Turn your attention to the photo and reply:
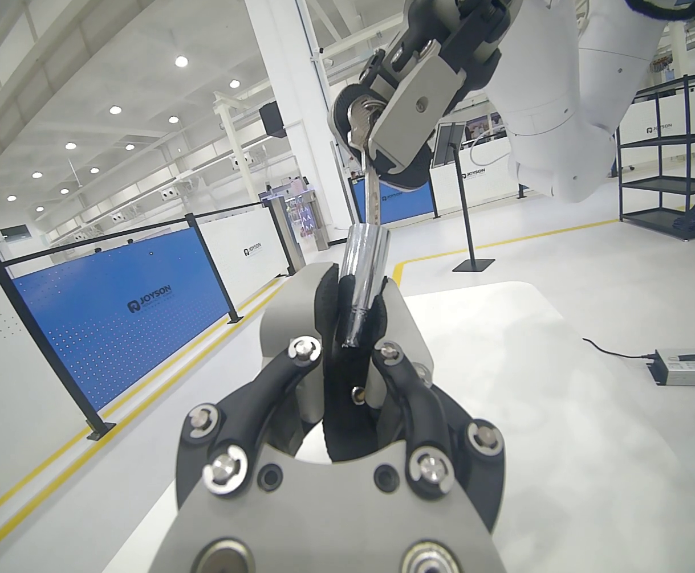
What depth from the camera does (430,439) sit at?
0.216 ft

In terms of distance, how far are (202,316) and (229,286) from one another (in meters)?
0.509

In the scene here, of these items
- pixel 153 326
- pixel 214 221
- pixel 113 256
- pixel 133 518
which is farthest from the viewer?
pixel 214 221

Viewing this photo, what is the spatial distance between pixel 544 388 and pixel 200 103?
7.081 m

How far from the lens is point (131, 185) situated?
5.371 m

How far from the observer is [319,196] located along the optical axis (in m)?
5.126

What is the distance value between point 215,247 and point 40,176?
5237 millimetres

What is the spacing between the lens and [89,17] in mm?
3154

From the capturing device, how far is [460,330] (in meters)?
0.544

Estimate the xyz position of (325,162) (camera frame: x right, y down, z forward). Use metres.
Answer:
(-0.398, -2.225, 4.854)

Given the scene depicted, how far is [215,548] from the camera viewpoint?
1.88 inches

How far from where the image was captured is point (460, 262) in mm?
2664

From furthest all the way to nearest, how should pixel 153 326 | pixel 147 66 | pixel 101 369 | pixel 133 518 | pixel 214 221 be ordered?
pixel 147 66 → pixel 214 221 → pixel 153 326 → pixel 101 369 → pixel 133 518

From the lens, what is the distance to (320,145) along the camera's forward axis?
4.754 meters

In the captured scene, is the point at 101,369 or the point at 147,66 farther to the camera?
the point at 147,66

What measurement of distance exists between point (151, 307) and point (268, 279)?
5.547 ft

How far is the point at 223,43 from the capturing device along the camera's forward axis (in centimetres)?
445.0

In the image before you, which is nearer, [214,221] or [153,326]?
[153,326]

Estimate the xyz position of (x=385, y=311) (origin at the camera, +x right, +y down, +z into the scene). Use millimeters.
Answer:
(16, 10, 115)

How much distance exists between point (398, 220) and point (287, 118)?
271.5 cm

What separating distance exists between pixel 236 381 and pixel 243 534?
1940 mm

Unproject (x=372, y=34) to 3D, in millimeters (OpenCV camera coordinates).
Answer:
(444, -4350, 4518)
